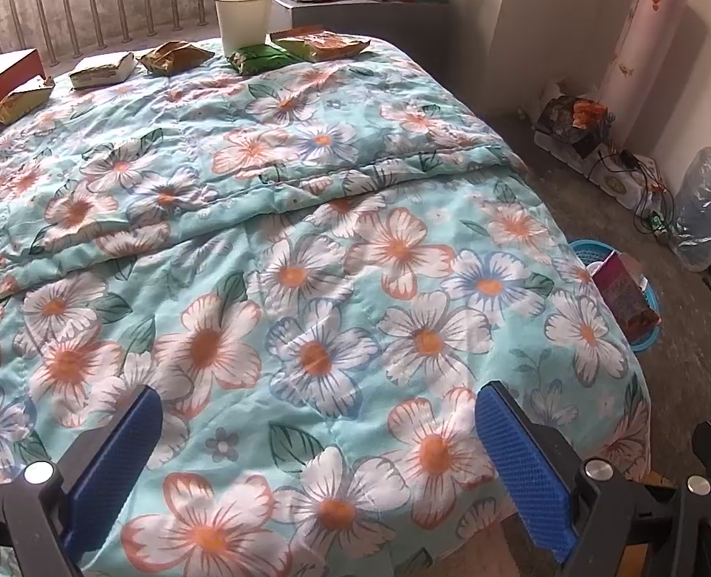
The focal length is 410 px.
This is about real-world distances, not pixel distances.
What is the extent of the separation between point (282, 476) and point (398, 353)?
9.4 cm

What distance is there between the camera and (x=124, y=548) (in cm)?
13.8

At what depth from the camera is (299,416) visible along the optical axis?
201mm

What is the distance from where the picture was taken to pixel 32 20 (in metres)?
1.253

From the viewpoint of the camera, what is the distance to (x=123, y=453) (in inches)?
3.03

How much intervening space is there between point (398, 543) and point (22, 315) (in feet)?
0.886

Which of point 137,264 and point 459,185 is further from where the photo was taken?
point 459,185

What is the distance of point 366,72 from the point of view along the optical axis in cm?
40.3

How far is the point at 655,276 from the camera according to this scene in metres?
1.007

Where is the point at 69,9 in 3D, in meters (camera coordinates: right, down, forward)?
(-1.467, -1.475, 1.341)

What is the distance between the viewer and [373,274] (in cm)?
25.9

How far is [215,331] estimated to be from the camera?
0.222 m

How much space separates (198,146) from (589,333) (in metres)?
0.333

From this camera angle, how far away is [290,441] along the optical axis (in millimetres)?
193

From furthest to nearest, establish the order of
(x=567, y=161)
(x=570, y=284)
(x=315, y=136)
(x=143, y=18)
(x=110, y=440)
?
(x=143, y=18) > (x=567, y=161) > (x=315, y=136) > (x=570, y=284) > (x=110, y=440)

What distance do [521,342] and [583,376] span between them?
52 mm

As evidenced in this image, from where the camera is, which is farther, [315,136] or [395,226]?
[315,136]

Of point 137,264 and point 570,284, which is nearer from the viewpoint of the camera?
point 137,264

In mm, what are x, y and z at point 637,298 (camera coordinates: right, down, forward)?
(517, 22, 611)

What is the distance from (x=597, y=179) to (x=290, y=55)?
122.1 cm

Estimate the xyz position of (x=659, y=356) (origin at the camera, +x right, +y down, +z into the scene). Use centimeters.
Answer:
(80.6, 18.1, 83.6)

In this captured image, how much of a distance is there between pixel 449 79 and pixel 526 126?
350 mm

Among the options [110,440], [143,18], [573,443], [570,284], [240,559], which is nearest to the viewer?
[110,440]
